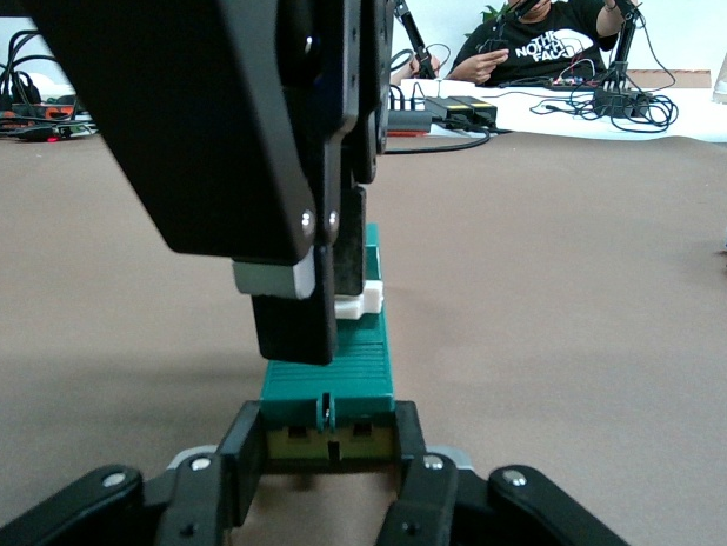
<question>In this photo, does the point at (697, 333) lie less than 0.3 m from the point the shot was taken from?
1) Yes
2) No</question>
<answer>1</answer>
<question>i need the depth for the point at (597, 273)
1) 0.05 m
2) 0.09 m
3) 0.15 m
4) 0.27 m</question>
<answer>4</answer>
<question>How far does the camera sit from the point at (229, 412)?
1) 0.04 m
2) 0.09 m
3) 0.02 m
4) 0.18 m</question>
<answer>4</answer>
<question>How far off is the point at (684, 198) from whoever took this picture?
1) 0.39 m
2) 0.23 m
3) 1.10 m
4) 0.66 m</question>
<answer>1</answer>
